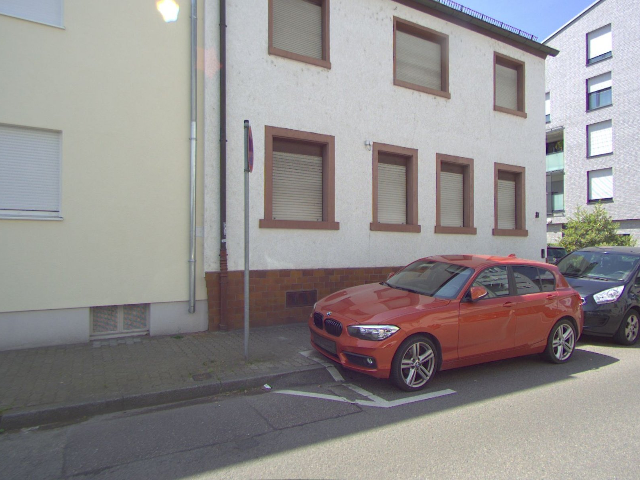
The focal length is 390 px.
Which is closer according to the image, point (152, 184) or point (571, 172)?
point (152, 184)

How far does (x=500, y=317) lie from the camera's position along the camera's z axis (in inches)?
203

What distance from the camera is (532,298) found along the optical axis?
219 inches

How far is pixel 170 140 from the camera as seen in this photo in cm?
652

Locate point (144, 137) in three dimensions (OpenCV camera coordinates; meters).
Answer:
(-2.90, -1.62, 6.35)

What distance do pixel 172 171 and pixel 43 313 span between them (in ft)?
9.30

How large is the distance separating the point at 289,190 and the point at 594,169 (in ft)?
85.7

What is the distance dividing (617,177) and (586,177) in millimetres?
1787

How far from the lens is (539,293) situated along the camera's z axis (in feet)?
18.7

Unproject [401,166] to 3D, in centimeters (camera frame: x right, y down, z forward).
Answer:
(188, -164, 928)

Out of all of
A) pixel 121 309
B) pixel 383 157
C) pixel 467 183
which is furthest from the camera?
pixel 467 183

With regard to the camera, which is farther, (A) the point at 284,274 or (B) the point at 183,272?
(A) the point at 284,274

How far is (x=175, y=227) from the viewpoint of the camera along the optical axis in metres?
6.58

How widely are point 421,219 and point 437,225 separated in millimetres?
571

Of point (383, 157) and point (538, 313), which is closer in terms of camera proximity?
point (538, 313)

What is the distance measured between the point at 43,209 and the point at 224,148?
2.95 metres

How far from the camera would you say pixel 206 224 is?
6692mm

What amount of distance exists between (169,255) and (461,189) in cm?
733

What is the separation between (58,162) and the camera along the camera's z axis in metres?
5.68

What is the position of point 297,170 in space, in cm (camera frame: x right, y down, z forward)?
(-45, -133, 784)

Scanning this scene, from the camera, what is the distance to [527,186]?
11516 millimetres

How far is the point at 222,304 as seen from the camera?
21.9 feet

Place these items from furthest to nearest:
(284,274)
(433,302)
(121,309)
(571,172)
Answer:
(571,172) → (284,274) → (121,309) → (433,302)
